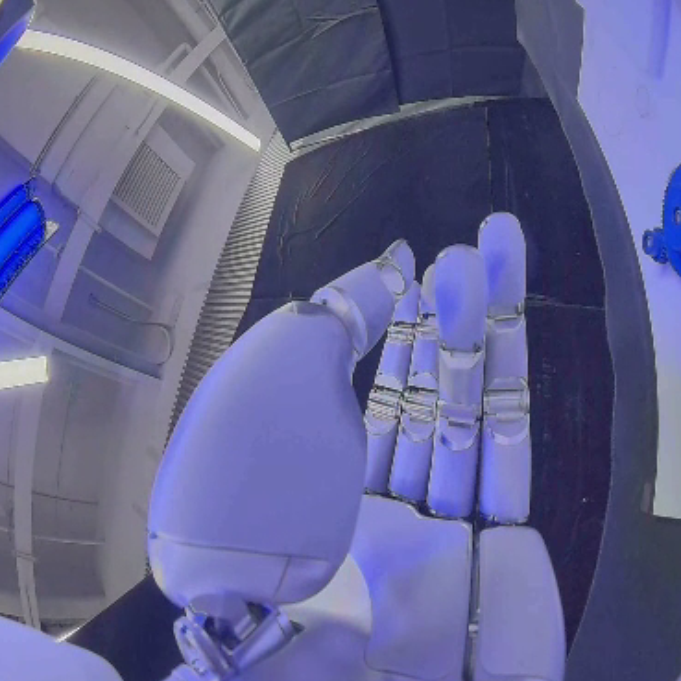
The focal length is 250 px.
> Is the point at 137,270 more in the foreground than the point at 539,323? True or false?
false
> Distance of the point at 135,465 from the lens?
1.15 m
> How far off is the point at 430,78 from whoever took this picture?
0.91 m
> For this image, determine the depth of the point at 152,384.
1.25 m
> Can you tell how far the point at 294,119 is from the camera?
1.21 m
> What's the depth of the point at 141,157 in this frame?
1.22 m
